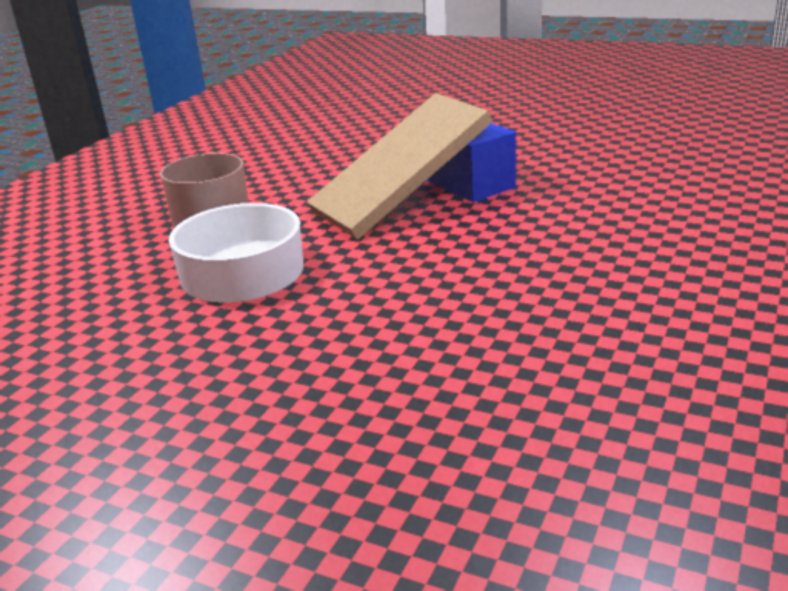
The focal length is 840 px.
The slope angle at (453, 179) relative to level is 90 deg.
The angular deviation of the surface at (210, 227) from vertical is 1 deg.
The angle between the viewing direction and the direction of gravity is 60 deg.
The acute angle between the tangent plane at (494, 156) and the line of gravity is 0 deg.
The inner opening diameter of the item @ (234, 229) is 10.7 cm.
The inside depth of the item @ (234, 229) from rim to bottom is 3.6 cm.
